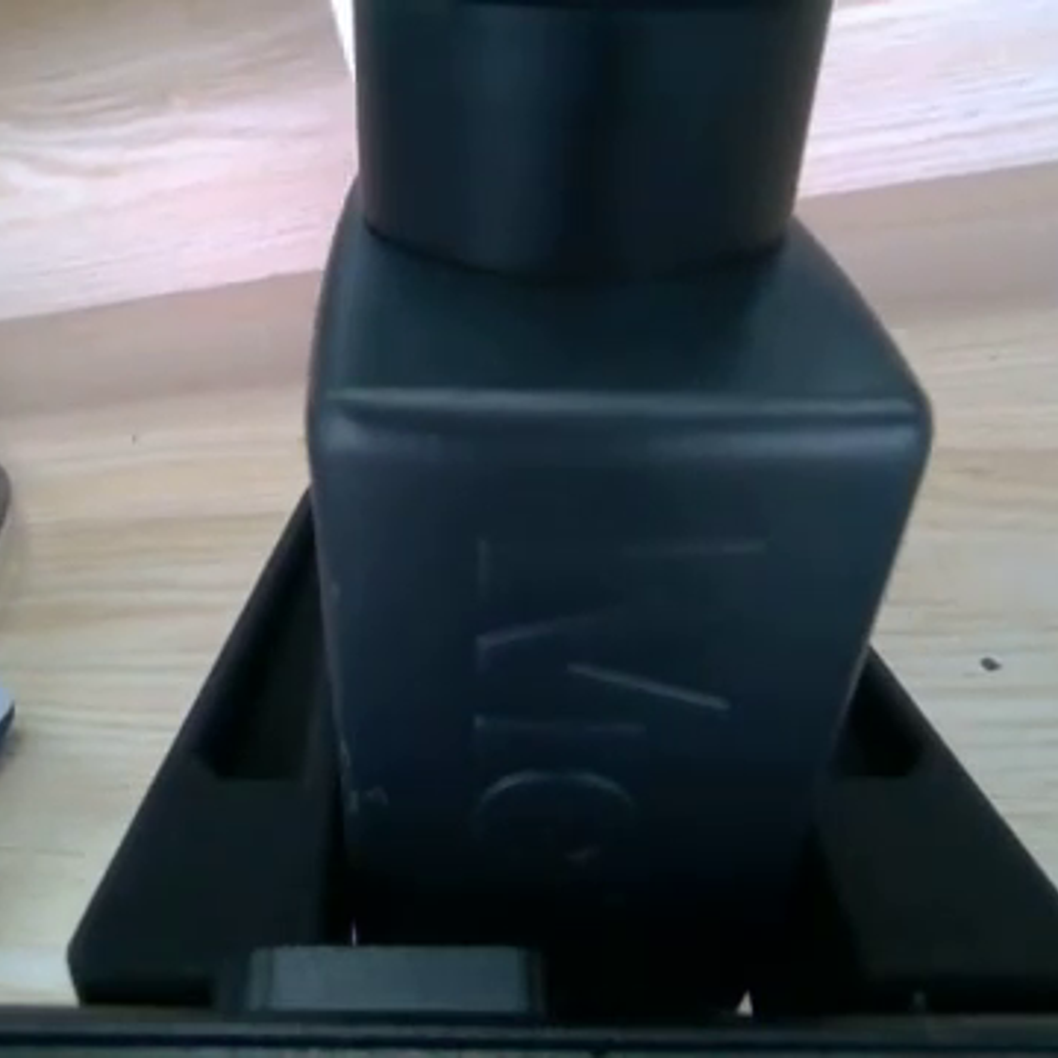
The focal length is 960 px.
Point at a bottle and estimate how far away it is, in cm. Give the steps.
Location: (621, 424)
Endpoints: (312, 471), (921, 471)
Span in the image = 921 − 312 = 609 px
Actual span ≈ 3.5 cm
Depth = focal length × actual span / span in the image = 960 × 3.5 / 609 = 5.5 cm
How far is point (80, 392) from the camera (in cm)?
38.8
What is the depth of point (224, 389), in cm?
35.3
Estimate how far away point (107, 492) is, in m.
0.31
